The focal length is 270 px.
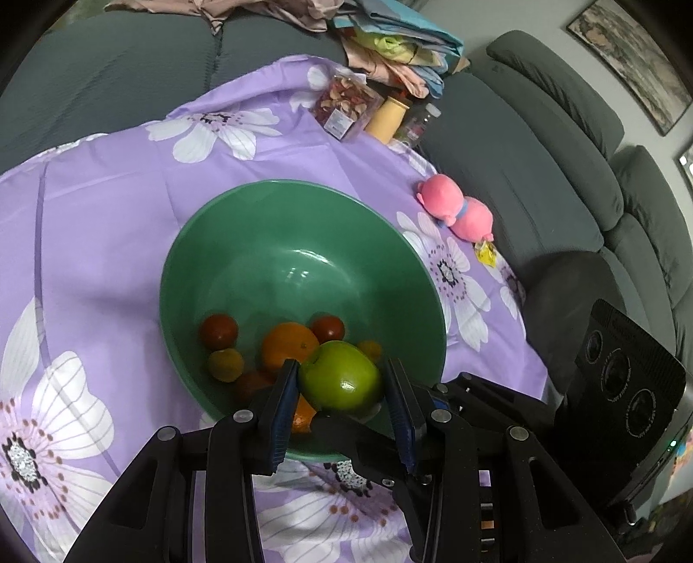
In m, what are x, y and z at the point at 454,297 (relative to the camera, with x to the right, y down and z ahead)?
(0.167, 0.001, 0.385)

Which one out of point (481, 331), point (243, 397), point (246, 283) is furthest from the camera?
point (481, 331)

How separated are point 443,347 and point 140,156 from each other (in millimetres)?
390

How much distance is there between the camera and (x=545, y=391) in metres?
0.477

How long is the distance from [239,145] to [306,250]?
18.6 cm

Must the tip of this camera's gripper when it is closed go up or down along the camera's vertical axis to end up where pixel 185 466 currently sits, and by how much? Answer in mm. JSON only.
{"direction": "down", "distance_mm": 17}

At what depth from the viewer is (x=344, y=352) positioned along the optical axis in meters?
0.104

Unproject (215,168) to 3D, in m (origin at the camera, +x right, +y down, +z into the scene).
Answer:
(-0.151, -0.150, 0.259)

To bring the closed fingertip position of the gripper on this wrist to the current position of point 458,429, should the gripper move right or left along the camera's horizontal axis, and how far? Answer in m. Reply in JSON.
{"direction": "right", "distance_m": 0.035}

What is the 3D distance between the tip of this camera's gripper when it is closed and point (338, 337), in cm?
9.0

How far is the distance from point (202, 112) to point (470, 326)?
21.58 inches

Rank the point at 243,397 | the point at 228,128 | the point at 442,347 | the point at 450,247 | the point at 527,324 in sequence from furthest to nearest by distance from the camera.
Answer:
the point at 527,324 → the point at 450,247 → the point at 228,128 → the point at 442,347 → the point at 243,397

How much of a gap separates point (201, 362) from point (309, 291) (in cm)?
12.0

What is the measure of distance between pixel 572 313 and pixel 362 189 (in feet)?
1.752

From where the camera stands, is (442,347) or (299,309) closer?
(442,347)

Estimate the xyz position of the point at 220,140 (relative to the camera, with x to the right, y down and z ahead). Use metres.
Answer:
(-0.159, -0.200, 0.271)

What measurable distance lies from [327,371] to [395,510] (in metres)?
0.151

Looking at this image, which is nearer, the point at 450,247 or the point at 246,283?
the point at 246,283

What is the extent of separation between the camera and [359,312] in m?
0.262

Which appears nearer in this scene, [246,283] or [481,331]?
[246,283]

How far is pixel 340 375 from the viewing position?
0.321 ft

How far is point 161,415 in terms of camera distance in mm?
129

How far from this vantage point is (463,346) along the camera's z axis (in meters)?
0.324

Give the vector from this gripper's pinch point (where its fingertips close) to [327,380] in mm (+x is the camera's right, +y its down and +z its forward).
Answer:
(-6, -3, -33)

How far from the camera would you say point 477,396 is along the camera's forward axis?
13.4cm

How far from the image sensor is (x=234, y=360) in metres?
0.171

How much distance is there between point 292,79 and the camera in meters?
0.345
